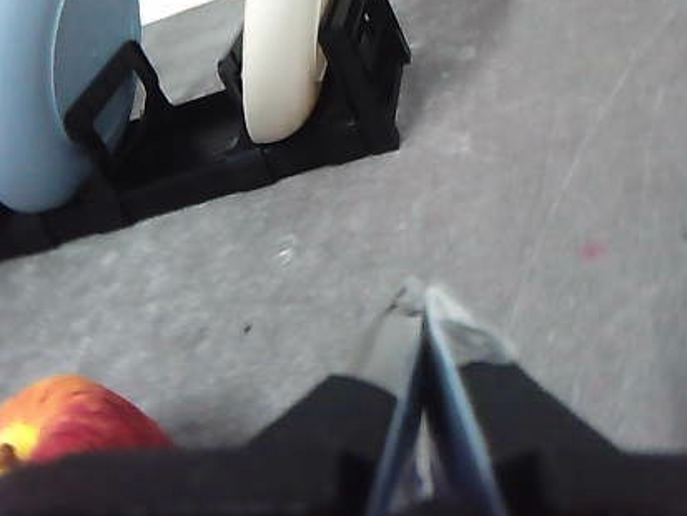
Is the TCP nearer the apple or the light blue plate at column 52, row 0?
closer: the apple
